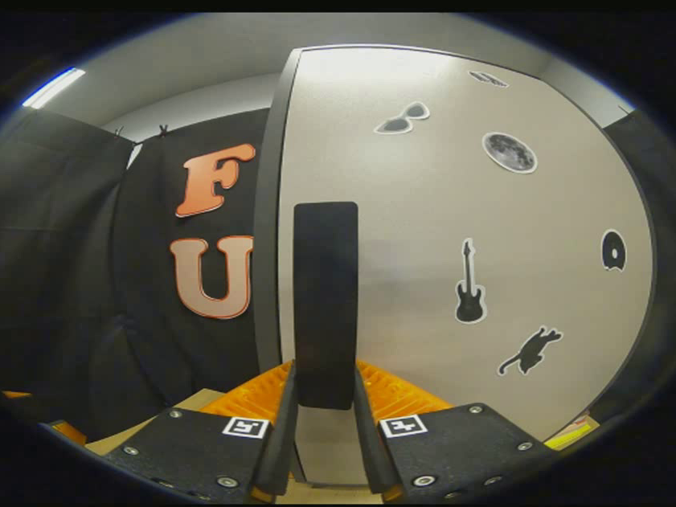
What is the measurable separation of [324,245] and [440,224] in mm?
75

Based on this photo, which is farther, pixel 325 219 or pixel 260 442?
pixel 325 219

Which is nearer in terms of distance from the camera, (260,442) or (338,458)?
(260,442)

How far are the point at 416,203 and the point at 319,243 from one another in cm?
7.2

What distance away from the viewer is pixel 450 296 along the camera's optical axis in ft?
0.44

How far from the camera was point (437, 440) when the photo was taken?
0.165ft

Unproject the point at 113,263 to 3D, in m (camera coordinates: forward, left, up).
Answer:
(0.512, 0.626, -0.021)

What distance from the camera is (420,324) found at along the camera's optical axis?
0.14 m

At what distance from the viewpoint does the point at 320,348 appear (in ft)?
0.36

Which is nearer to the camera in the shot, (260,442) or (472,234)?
(260,442)

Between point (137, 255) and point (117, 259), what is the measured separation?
0.233ft

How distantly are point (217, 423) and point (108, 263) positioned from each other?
74.6cm

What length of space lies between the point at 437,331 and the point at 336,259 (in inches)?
3.13

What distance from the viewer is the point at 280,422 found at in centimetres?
7.3

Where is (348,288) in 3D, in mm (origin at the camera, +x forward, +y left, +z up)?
(109, -5, -17)

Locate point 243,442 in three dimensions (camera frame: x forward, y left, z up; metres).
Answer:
(0.051, 0.026, -0.063)

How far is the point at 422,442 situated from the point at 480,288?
10.8 centimetres

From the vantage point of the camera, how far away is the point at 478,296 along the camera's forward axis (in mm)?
132

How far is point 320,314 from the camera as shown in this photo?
11.0cm

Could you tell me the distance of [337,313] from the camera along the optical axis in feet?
0.36

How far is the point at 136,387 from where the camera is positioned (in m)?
0.44
